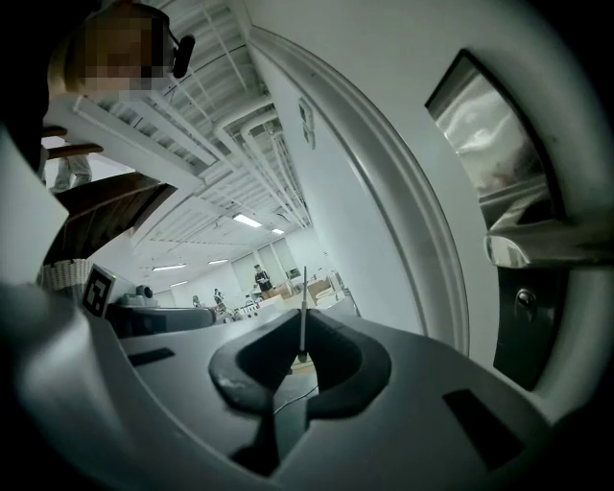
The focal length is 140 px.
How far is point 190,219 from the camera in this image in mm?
2295

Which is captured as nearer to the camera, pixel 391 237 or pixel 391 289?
pixel 391 237

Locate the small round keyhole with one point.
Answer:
(525, 304)

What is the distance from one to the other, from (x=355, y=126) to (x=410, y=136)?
10.7 cm

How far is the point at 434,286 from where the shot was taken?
0.184 m

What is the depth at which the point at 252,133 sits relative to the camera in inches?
45.89

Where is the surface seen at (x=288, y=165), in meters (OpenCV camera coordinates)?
(-0.286, -1.144, 1.988)

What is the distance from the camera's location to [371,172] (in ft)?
0.723

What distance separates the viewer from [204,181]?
1.492 meters

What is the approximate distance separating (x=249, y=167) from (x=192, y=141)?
0.717 metres

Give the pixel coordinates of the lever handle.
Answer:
(552, 245)

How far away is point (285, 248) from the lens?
4.047 m

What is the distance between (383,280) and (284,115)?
1086mm

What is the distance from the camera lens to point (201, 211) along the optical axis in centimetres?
205.6

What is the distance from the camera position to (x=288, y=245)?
4052 mm

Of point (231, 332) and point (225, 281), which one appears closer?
point (231, 332)

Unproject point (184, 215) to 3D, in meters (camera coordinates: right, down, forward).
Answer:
(-2.206, -0.491, 2.125)

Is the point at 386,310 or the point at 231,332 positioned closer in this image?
the point at 231,332

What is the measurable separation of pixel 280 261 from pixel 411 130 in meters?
4.032
